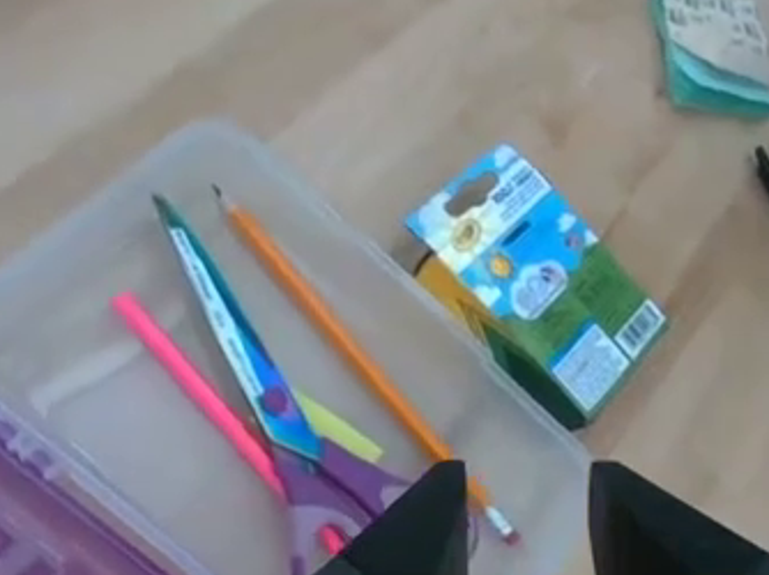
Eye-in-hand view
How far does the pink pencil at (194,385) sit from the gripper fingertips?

19.8 cm

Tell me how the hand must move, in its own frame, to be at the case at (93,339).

left by 14.6 cm; down by 2.7 cm; forward by 16.1 cm

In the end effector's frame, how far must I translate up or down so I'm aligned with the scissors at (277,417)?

down by 5.4 cm

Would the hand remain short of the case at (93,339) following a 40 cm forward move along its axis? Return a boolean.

false

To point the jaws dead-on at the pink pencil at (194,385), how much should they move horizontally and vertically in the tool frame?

left by 11.0 cm; down by 4.4 cm

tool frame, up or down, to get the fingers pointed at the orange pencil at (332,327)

down

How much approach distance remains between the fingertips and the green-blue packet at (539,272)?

22.3 cm

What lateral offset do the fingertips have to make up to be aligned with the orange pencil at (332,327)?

left by 6.4 cm

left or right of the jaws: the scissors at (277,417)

left

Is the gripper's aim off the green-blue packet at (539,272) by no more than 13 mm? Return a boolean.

false

